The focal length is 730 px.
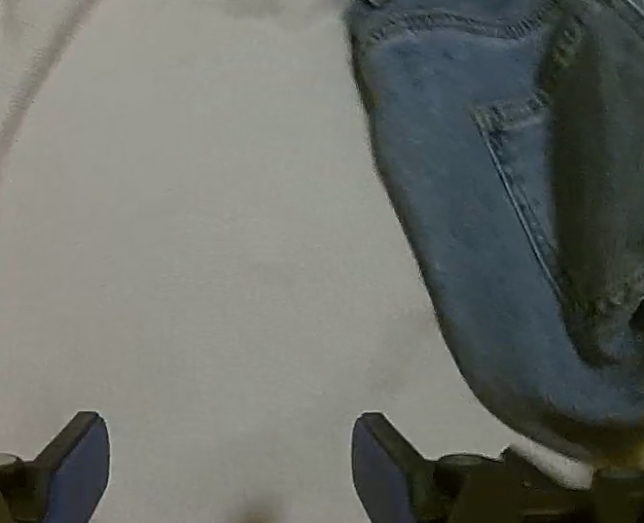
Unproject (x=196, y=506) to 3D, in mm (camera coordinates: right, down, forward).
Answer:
(-41, 82, 232)

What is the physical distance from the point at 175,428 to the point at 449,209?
0.136 meters

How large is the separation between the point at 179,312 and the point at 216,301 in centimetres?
1.4

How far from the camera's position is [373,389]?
26.3 cm

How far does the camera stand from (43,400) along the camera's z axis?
0.226m

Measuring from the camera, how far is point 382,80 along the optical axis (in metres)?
0.298

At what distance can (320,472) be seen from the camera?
0.814 ft

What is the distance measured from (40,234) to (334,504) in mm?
140

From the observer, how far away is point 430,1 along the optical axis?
0.312 metres

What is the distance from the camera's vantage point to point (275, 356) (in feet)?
0.836

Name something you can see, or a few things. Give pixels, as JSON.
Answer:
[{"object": "jeans", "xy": [618, 176]}]

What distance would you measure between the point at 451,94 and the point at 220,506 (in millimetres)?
190

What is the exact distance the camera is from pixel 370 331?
0.269 metres

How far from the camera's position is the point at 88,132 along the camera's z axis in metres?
0.255

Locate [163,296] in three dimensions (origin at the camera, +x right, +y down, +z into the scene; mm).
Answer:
(-55, 12, 248)
